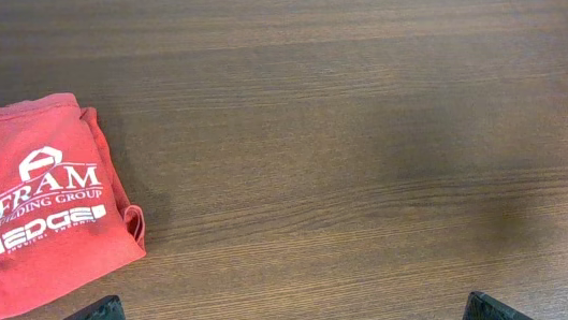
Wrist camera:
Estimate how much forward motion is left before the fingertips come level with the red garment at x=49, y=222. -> approximately 181 mm
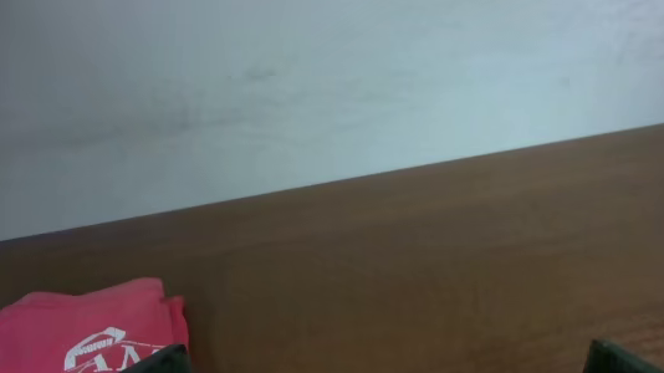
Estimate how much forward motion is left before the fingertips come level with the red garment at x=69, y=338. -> approximately 158 mm
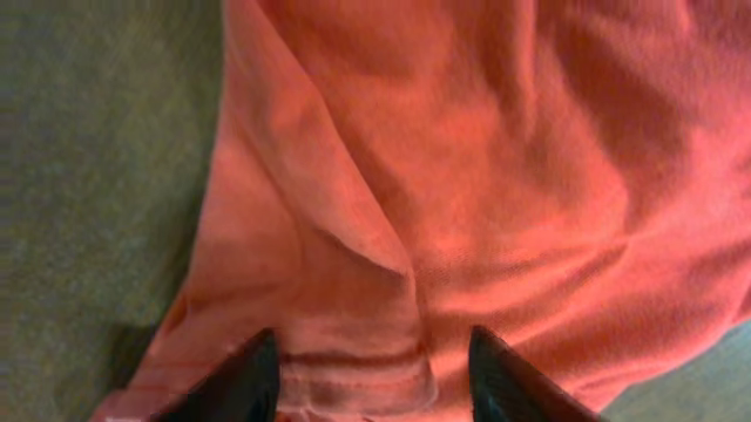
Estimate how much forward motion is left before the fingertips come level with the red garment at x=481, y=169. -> approximately 24 mm
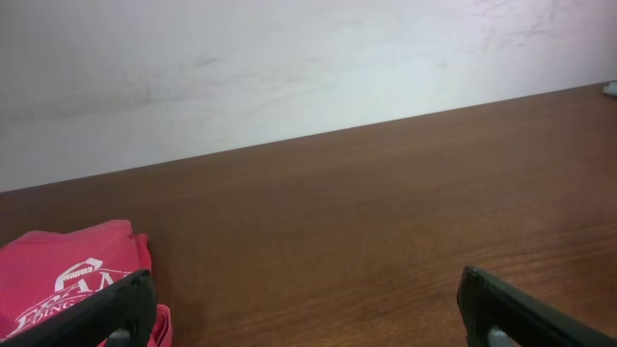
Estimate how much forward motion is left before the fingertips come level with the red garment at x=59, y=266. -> approximately 158 mm
